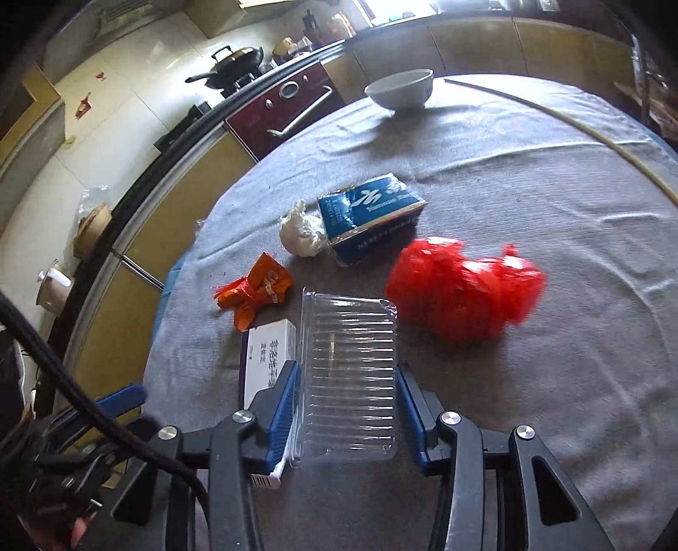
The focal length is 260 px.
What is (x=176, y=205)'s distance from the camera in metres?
0.468

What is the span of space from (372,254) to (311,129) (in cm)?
43.8

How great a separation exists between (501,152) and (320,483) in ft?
1.058

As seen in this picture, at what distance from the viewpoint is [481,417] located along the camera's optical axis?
0.113 metres

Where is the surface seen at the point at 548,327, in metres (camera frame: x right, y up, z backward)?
(0.119, -0.016, -0.116)

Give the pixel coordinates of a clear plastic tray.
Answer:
(349, 377)

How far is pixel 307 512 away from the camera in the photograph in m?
0.123

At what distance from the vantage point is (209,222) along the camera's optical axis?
0.426 metres

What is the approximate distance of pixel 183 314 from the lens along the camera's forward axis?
0.312 m

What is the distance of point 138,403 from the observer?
0.476ft

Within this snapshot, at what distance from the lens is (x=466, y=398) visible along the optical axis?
12.3 cm

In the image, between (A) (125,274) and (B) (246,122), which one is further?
(B) (246,122)

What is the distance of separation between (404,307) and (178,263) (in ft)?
1.443

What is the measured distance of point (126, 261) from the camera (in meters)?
0.390

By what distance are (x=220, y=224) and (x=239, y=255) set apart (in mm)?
149

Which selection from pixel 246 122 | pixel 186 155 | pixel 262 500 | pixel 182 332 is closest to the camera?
pixel 262 500

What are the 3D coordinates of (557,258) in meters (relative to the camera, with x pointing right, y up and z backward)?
(0.144, 0.027, -0.129)

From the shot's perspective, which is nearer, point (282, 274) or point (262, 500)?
point (262, 500)
